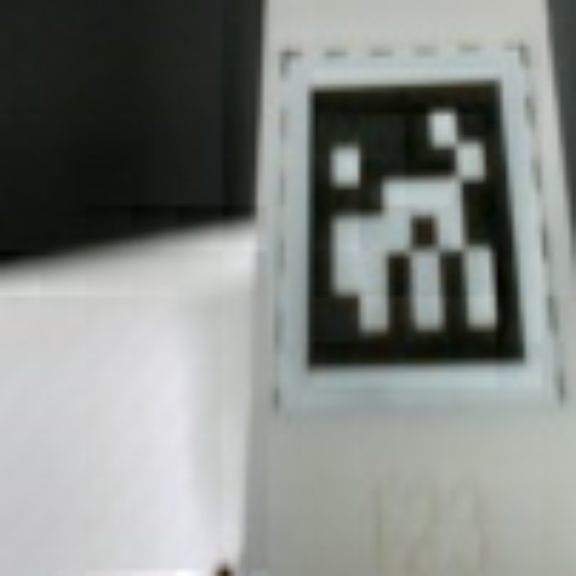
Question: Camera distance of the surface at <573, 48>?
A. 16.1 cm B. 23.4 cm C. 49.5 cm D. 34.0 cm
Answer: B

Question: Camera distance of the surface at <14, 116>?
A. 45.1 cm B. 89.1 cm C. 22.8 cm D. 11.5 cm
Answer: C

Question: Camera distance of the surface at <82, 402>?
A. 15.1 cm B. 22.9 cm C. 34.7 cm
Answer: B

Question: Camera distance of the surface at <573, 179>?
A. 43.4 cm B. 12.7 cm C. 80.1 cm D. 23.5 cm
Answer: D

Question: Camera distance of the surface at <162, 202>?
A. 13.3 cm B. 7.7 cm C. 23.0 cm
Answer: C

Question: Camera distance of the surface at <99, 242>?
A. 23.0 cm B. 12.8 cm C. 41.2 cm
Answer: A

